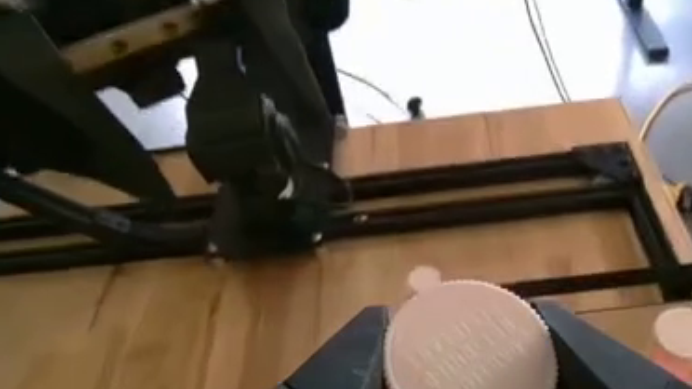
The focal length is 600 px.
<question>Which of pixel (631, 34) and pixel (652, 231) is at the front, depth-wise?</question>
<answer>pixel (652, 231)</answer>
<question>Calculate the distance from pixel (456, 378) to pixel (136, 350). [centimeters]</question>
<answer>about 54.3 centimeters</answer>
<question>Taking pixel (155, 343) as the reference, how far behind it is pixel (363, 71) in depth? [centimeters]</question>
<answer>about 182.4 centimeters</answer>
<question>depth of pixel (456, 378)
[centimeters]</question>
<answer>about 8.4 centimeters</answer>
